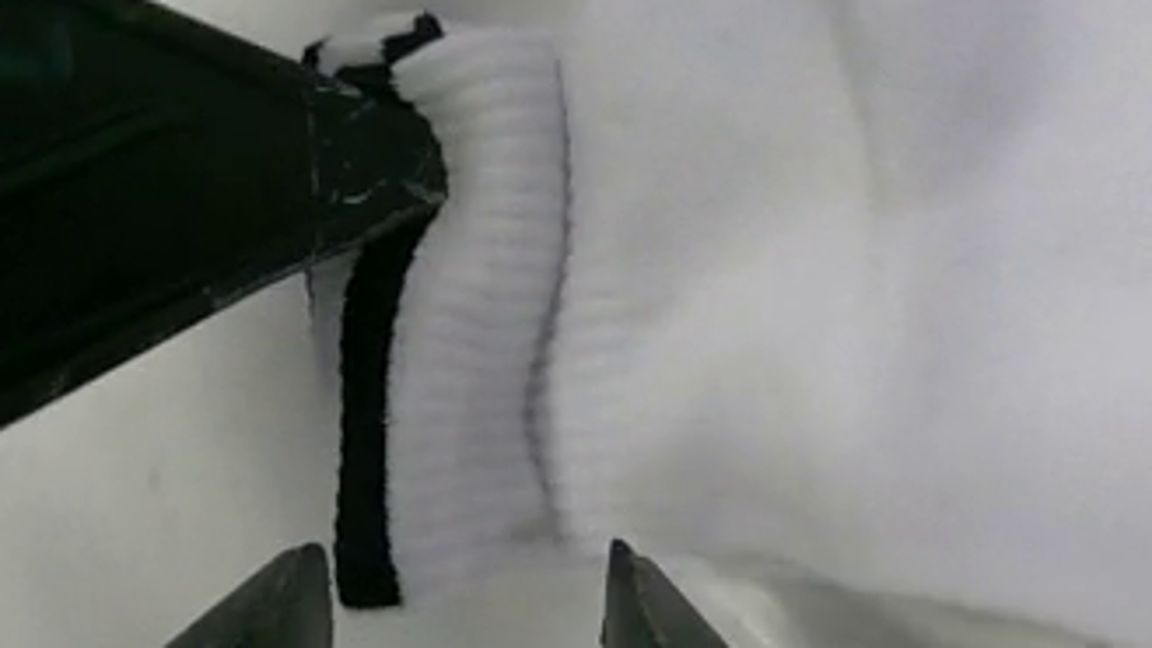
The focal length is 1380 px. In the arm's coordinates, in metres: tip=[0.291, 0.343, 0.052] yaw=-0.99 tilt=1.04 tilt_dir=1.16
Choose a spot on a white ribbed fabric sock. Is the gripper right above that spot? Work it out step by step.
White ribbed fabric sock: pixel (1087, 187)
Going straight down, the gripper lands at: (676, 546)
Gap right in the picture ≈ 0.050 m
Gap up in the picture ≈ 0.043 m
Picture right, in the arm's axes = (cos(yaw), sin(yaw)) = (cos(-0.99), sin(-0.99)) = (0.549, -0.836)
Picture up, in the arm's axes = (-sin(yaw), cos(yaw)) = (0.836, 0.549)
Move = gap right · picture right + gap up · picture up = 0.050 · (0.549, -0.836) + 0.043 · (0.836, 0.549) = (0.063, -0.018) m
Goal = tip + move = (0.291, 0.343) + (0.063, -0.018) = (0.354, 0.325) m
Distance to move = √(0.063² + (-0.018)²) = 0.066 m
Lined up (within 0.02 m)? 0.066 ≥ 0.02, so no
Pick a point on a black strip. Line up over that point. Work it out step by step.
Black strip: pixel (379, 281)
Going straight down, the gripper lands at: (676, 546)
Gap right in the picture ≈ -0.034 m
Gap up in the picture ≈ 0.034 m
Picture right, in the arm's axes = (cos(yaw), sin(yaw)) = (cos(-0.99), sin(-0.99)) = (0.549, -0.836)
Picture up, in the arm's axes = (-sin(yaw), cos(yaw)) = (0.836, 0.549)
Move = gap right · picture right + gap up · picture up = -0.034 · (0.549, -0.836) + 0.034 · (0.836, 0.549) = (0.010, 0.047) m
Goal = tip + move = (0.291, 0.343) + (0.010, 0.047) = (0.301, 0.390) m
Distance to move = √(0.010² + 0.047²) = 0.048 m
Already lined up (within 0.02 m)? 0.048 ≥ 0.02, so no
